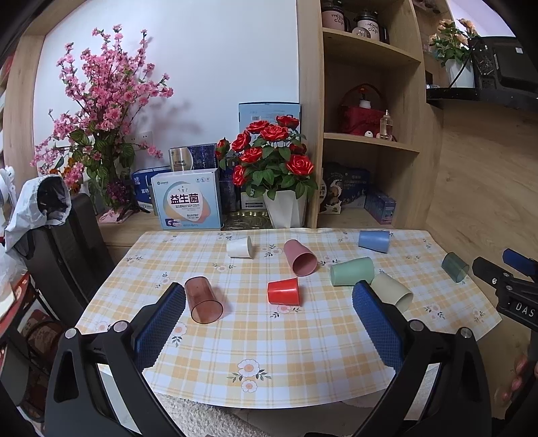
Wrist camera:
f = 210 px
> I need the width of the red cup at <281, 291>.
6.7 centimeters wide.
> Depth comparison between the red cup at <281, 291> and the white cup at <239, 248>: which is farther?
the white cup
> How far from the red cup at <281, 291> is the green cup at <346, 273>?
17.2 centimeters
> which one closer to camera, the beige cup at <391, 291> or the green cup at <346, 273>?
The beige cup is closest.
